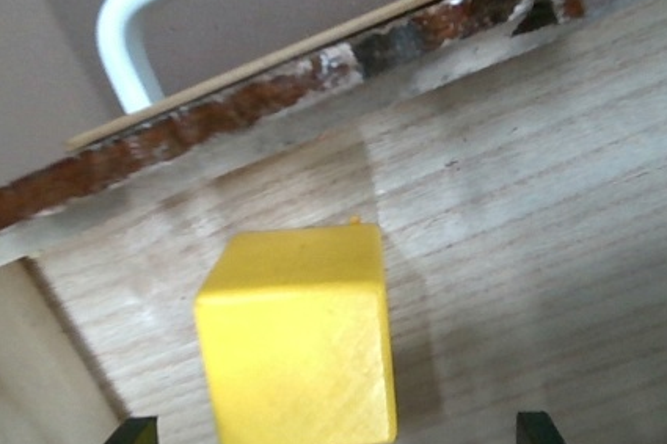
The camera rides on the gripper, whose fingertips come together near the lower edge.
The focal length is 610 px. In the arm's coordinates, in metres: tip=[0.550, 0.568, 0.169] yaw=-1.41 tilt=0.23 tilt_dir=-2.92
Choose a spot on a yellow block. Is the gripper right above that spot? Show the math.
Yellow block: at (289, 309)
Spot straight below the gripper: (339, 424)
Offset right in the image ≈ -0.011 m
Offset up in the image ≈ 0.034 m
Image right, in the arm's axes = (cos(yaw), sin(yaw)) = (cos(-1.41), sin(-1.41)) = (0.160, -0.987)
Image up, in the arm's axes = (-sin(yaw), cos(yaw)) = (0.987, 0.160)
Move = offset right × image right + offset up × image up = -0.011 × (0.160, -0.987) + 0.034 × (0.987, 0.160) = (0.032, 0.016) m
New position = tip + move = (0.550, 0.568) + (0.032, 0.016) = (0.582, 0.584) m
Distance to move = √(0.032² + 0.016²) = 0.036 m
Lined up (within 0.02 m)? 0.036 ≥ 0.02, so no
